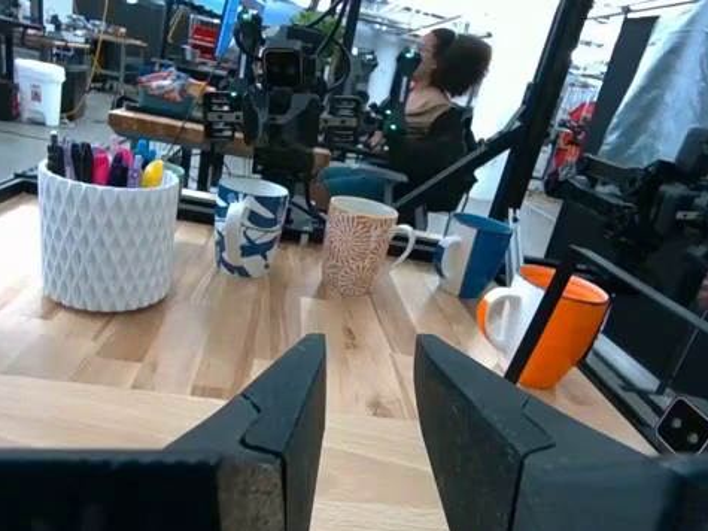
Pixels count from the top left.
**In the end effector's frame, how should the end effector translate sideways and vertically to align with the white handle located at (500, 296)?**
5.9 inches to the right, 4.9 inches down.

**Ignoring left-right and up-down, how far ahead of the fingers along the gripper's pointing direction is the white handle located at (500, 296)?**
13.2 inches.

